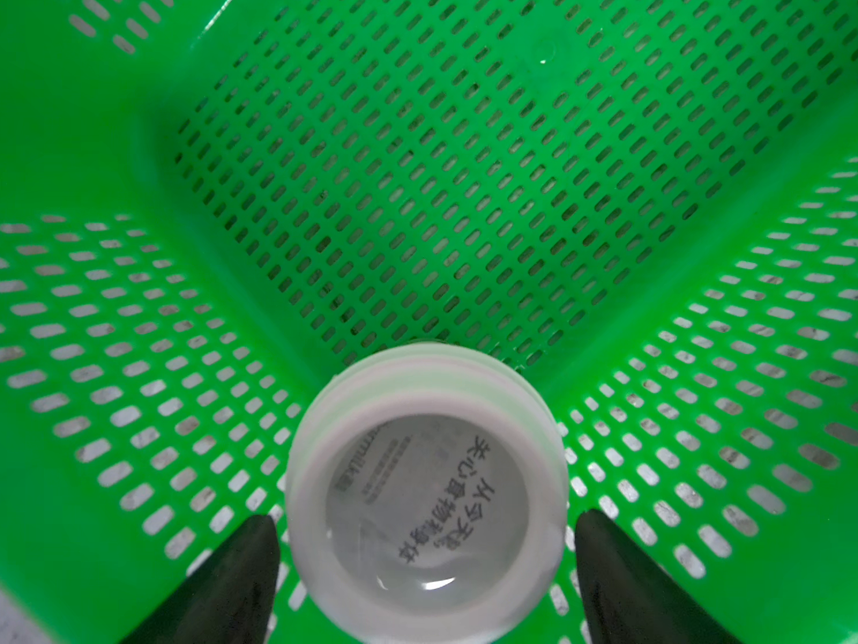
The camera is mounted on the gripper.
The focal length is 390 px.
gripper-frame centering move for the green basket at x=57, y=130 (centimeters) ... 12.3 to the left, 8.0 up
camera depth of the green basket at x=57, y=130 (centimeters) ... 12.9
